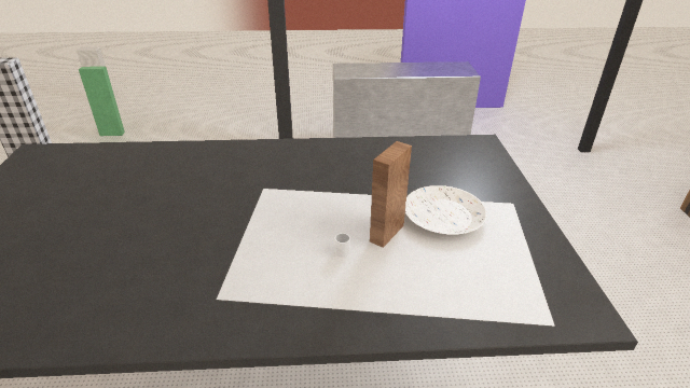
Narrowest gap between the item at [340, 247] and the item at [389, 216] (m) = 0.06
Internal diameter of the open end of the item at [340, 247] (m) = 0.03
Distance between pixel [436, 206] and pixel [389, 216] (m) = 0.22
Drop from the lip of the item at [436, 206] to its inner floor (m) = 0.02
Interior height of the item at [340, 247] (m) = 0.04
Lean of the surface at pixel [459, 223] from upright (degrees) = 89
